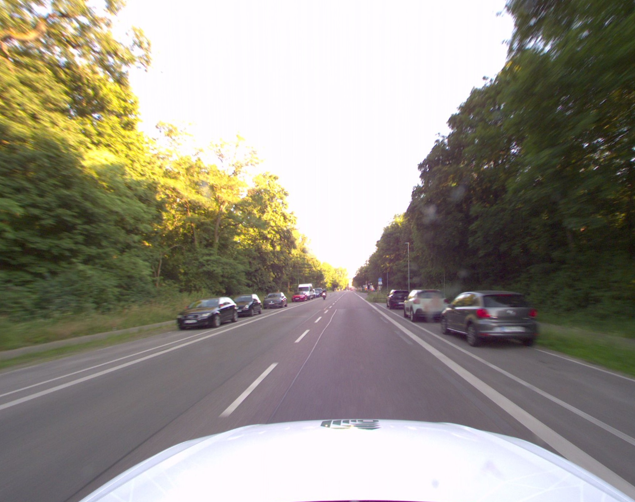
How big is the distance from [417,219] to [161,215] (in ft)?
70.0

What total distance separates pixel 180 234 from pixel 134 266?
2133cm

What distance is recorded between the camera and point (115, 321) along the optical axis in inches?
740

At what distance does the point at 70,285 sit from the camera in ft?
61.0

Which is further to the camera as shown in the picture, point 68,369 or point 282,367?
point 68,369

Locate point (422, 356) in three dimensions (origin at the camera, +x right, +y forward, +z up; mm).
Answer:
(2319, 7408, -2283)

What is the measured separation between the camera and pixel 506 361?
6.76 m

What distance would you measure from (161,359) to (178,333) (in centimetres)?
655

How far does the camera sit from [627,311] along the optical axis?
11.6 meters

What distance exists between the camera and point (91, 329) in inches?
663

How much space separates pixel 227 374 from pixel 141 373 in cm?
188

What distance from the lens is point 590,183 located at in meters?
10.9

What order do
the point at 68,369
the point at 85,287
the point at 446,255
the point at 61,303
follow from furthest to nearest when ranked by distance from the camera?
the point at 446,255, the point at 85,287, the point at 61,303, the point at 68,369

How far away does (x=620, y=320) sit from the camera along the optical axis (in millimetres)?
11585

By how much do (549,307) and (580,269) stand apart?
7.38 ft

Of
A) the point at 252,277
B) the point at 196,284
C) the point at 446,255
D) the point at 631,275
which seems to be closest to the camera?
the point at 631,275

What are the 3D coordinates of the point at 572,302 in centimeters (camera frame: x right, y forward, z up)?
(1109, 1436, -218)

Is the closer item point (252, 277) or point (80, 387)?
point (80, 387)

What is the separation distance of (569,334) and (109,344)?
47.9 feet

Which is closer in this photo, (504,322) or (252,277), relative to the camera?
(504,322)

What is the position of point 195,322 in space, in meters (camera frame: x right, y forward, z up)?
(-5.31, 15.84, -3.16)

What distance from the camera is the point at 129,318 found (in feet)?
64.7

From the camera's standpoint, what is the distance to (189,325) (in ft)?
51.4
